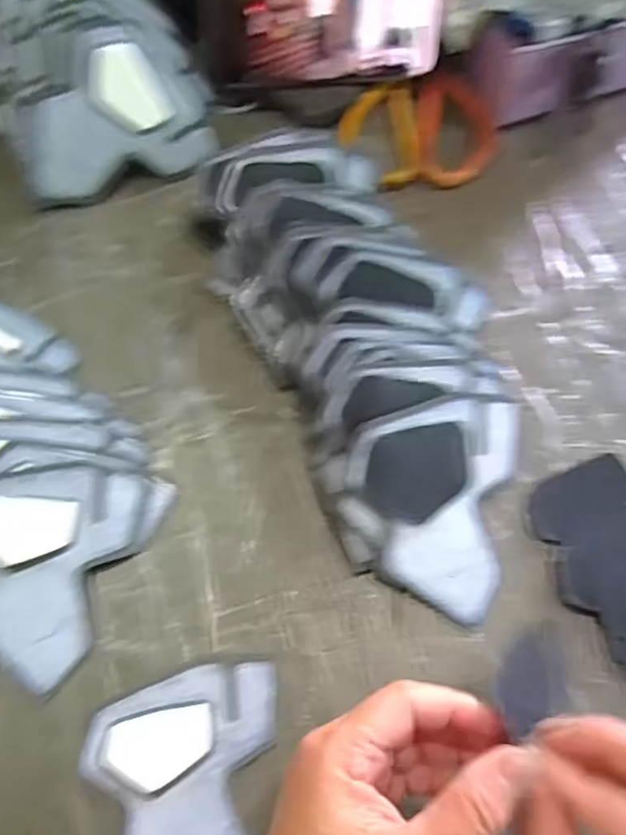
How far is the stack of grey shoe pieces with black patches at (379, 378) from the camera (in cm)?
39.1
